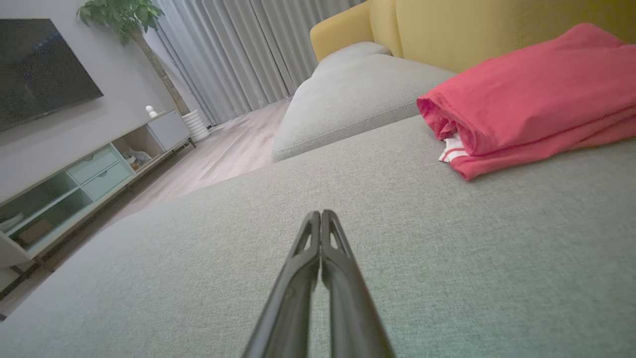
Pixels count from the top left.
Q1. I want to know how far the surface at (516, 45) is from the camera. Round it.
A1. around 46 cm

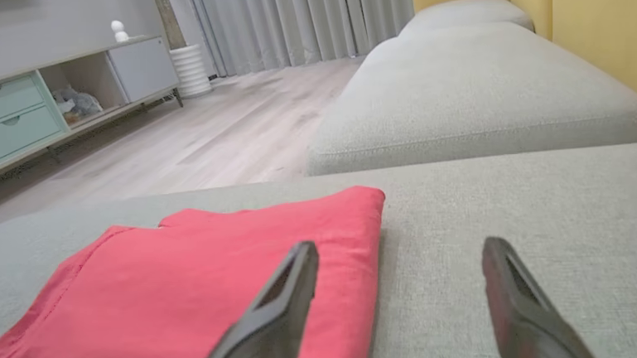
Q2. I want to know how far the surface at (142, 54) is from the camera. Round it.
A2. around 288 cm

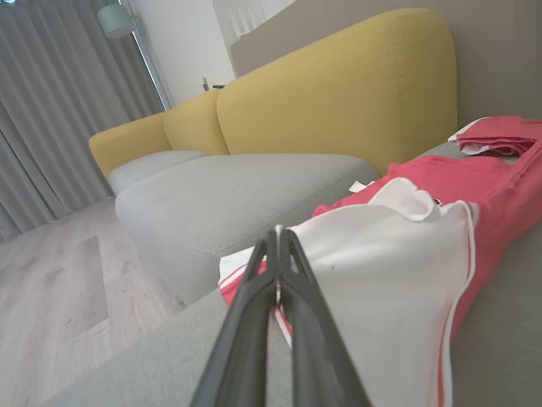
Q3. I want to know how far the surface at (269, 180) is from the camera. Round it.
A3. around 71 cm

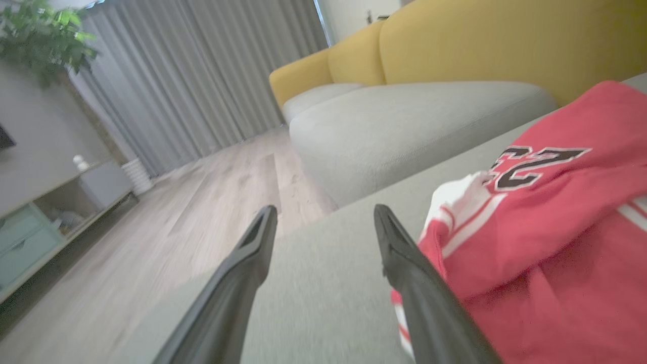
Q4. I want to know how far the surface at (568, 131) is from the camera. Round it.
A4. around 25 cm

